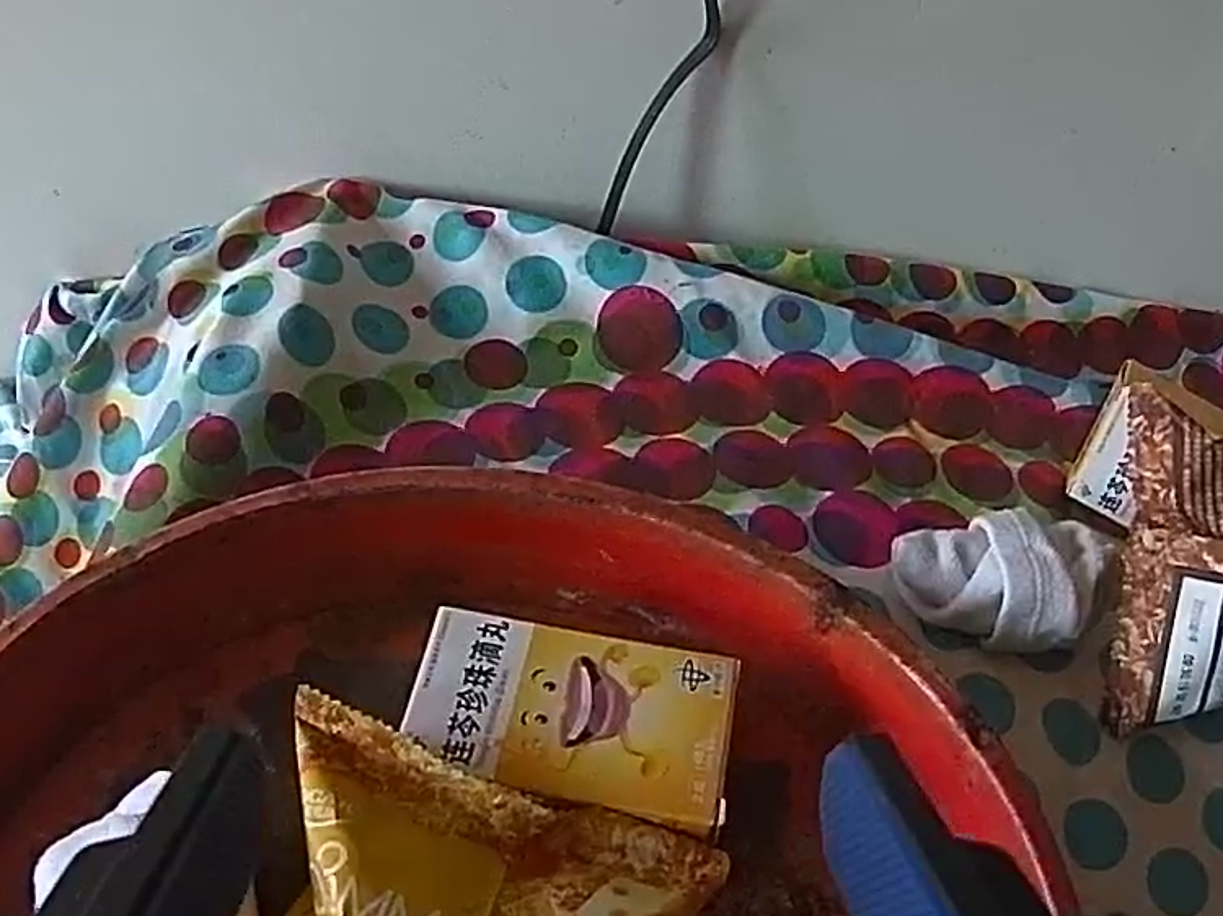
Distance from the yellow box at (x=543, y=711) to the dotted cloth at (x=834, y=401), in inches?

It comes to 7.6in.

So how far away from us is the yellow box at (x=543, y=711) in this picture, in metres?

About 0.261m.

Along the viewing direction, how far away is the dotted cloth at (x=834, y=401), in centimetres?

That's 38.5cm.

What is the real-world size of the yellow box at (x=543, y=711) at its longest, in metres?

0.085m, roughly.

